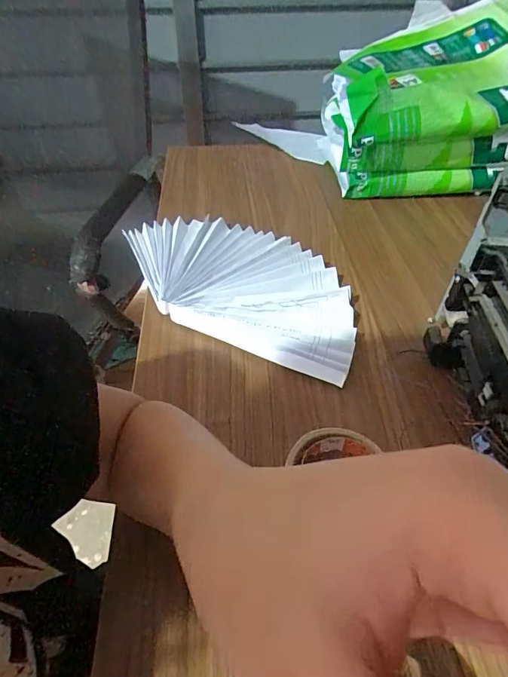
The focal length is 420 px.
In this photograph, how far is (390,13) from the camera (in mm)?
1428

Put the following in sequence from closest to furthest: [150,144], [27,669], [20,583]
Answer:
[27,669] → [20,583] → [150,144]

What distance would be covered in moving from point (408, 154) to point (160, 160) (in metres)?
0.520

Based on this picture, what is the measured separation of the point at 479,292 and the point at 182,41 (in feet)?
3.802

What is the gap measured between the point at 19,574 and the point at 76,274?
504 millimetres

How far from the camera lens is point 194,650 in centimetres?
27.1

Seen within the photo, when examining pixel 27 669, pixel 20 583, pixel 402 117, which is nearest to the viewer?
pixel 27 669

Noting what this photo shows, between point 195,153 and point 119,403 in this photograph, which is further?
point 195,153

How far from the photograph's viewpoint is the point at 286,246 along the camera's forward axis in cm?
57.2

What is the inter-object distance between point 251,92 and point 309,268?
112.9 cm

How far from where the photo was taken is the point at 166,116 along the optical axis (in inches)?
60.98

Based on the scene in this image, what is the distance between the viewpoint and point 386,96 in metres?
0.580

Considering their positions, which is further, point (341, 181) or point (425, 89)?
point (341, 181)

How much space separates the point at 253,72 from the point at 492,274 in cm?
123.8

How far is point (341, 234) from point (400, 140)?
0.152m

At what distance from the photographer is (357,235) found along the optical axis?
2.098ft

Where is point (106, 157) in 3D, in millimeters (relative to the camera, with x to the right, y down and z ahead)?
(-438, -539, 1253)

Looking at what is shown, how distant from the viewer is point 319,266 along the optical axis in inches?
21.11

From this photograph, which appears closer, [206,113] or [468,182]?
[468,182]

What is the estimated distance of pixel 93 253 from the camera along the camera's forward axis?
67.3 cm

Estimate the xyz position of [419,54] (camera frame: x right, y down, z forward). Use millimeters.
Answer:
(263, -451, 671)

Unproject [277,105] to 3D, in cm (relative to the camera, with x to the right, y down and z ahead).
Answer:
(7.9, -77.4, 140.4)

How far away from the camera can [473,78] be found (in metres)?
0.637
